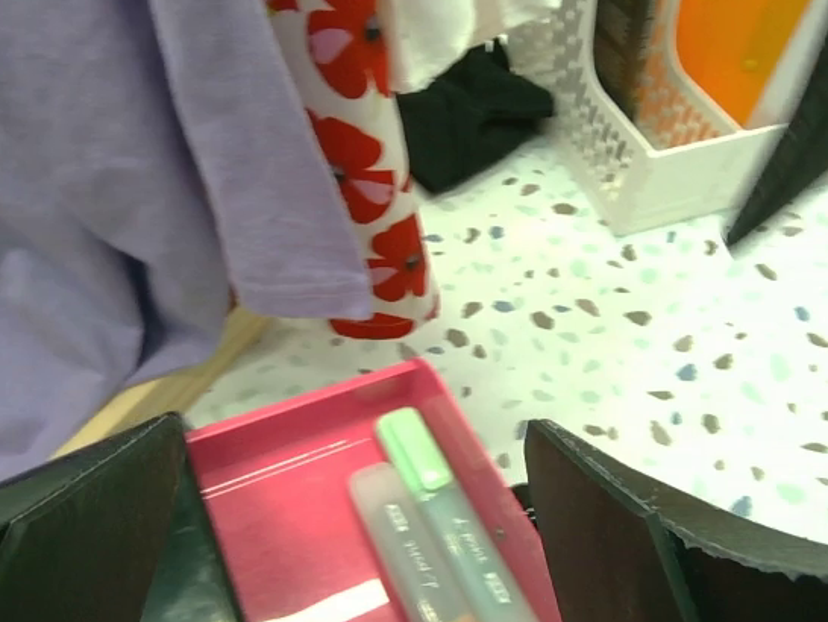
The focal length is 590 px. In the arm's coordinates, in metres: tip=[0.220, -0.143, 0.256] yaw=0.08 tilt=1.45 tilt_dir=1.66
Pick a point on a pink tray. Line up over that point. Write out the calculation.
Pink tray: pixel (285, 542)
Spot straight below the gripper: (367, 558)
Gap right in the picture ≈ -0.035 m
Gap up in the picture ≈ 0.007 m
Picture right, in the arm's axes = (cos(yaw), sin(yaw)) = (cos(0.08), sin(0.08)) = (0.997, 0.080)
Picture up, in the arm's axes = (-sin(yaw), cos(yaw)) = (-0.080, 0.997)
Move = gap right × picture right + gap up × picture up = -0.035 × (0.997, 0.080) + 0.007 × (-0.080, 0.997) = (-0.035, 0.004) m
Goal = tip + move = (0.220, -0.143) + (-0.035, 0.004) = (0.185, -0.139) m
Length of the move = √((-0.035)² + 0.004²) = 0.035 m
Lined up already (within 0.02 m)? 0.035 ≥ 0.02, so no
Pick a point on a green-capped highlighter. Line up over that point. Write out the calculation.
Green-capped highlighter: pixel (475, 549)
Spot straight below the gripper: (367, 558)
Gap right in the picture ≈ 0.045 m
Gap up in the picture ≈ 0.002 m
Picture right, in the arm's axes = (cos(yaw), sin(yaw)) = (cos(0.08), sin(0.08)) = (0.997, 0.080)
Picture up, in the arm's axes = (-sin(yaw), cos(yaw)) = (-0.080, 0.997)
Move = gap right × picture right + gap up × picture up = 0.045 × (0.997, 0.080) + 0.002 × (-0.080, 0.997) = (0.045, 0.006) m
Goal = tip + move = (0.220, -0.143) + (0.045, 0.006) = (0.265, -0.137) m
Length of the move = √(0.045² + 0.006²) = 0.045 m
Lined up already (within 0.02 m)? 0.045 ≥ 0.02, so no
